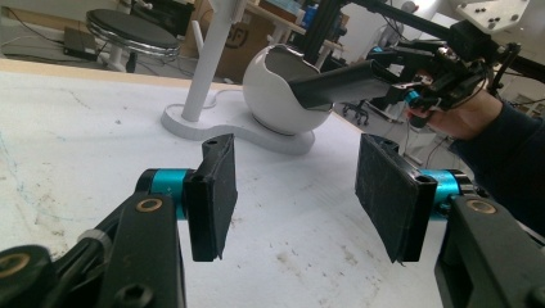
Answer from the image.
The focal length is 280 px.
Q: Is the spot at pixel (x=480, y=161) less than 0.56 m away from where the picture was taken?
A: Yep.
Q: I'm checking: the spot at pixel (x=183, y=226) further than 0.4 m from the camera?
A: Nope.
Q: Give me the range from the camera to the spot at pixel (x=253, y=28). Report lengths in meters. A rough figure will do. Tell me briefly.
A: Roughly 2.48 m.
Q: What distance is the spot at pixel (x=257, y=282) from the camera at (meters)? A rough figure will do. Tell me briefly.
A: Close to 0.19 m.
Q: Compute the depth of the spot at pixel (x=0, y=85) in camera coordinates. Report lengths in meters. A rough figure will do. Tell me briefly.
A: It's about 0.25 m away.
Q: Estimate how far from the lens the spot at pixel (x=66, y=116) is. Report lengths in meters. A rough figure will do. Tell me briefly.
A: Maybe 0.25 m.
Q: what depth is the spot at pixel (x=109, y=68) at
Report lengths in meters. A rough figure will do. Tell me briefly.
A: About 1.80 m from the camera.
